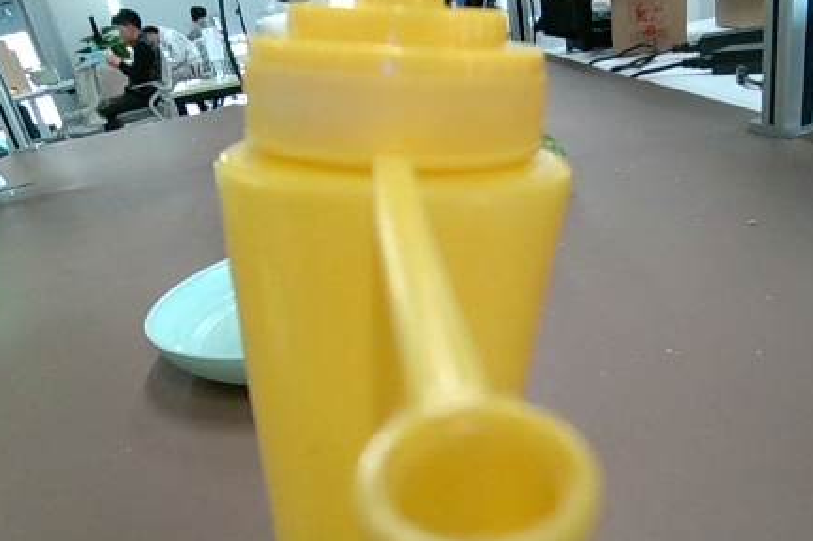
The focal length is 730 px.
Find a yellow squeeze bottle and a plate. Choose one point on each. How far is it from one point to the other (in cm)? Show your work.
Yellow squeeze bottle: pixel (393, 91), depth ≈ 7.3 cm
Plate: pixel (193, 327), depth ≈ 41.0 cm
Offset in the image plane ≈ 13.3 cm
Depth offset = 41.0 - 7.3 = 33.7 cm
Straight-line distance = sqrt(offset in the image plane^2 + depth offset^2) = sqrt(13.3^2 + 33.7^2) = 36.2 cm
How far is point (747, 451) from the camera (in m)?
0.250
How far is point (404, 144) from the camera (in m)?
0.075
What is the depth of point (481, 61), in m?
0.074
